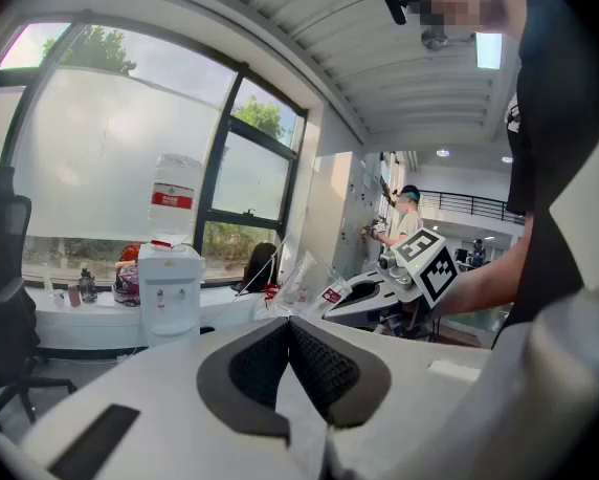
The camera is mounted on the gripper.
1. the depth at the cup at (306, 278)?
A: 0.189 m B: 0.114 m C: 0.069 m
A
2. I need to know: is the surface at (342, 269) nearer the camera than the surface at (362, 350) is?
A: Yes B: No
B
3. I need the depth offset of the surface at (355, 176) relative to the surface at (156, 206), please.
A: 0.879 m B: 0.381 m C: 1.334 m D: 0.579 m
A
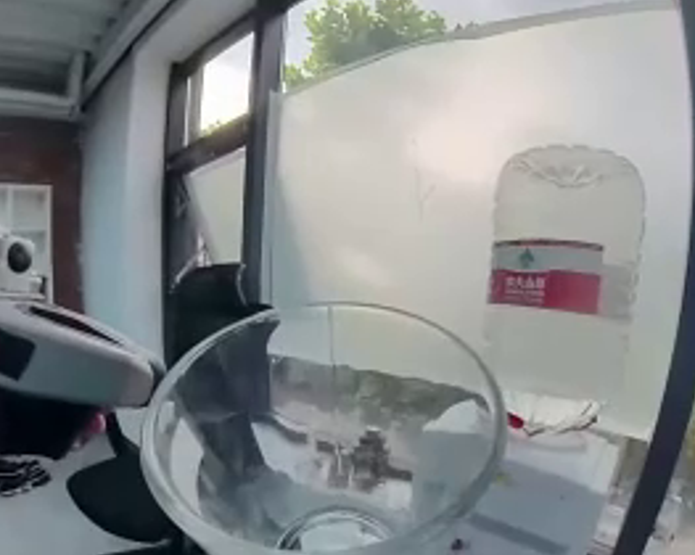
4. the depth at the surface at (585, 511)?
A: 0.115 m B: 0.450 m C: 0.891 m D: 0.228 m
B
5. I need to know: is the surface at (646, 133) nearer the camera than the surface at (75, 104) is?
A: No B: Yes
B
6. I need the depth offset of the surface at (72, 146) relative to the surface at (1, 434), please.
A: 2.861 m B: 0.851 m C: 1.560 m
A
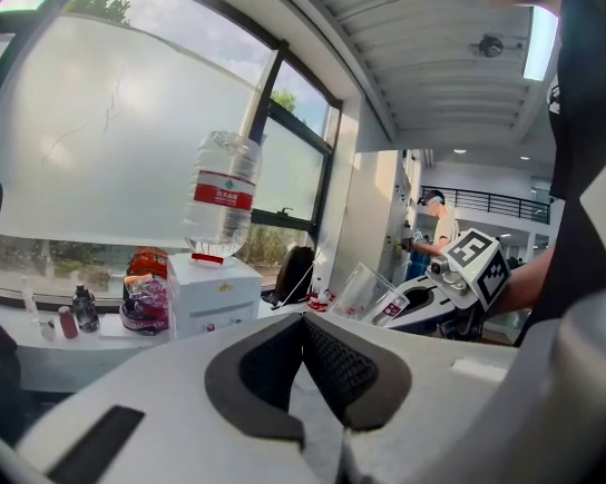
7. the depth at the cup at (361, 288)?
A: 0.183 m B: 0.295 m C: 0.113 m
A
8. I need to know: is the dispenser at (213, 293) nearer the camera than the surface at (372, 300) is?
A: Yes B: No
B
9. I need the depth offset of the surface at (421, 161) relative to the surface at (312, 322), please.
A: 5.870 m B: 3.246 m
A
